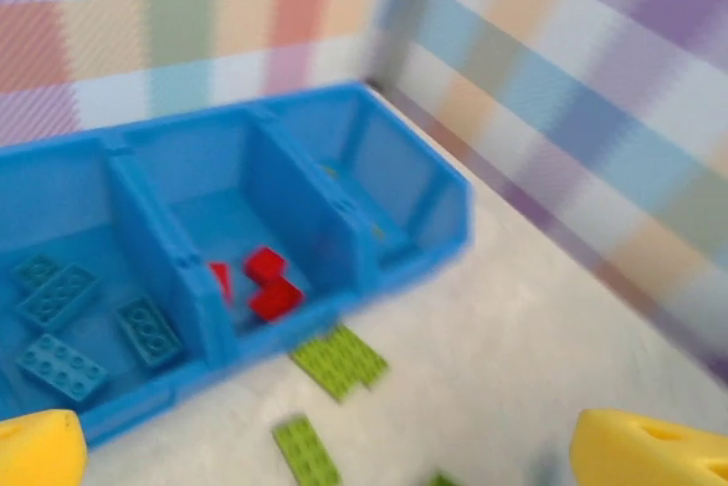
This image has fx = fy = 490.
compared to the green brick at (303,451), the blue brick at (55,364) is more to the left in this shot.
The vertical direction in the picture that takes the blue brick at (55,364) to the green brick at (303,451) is down.
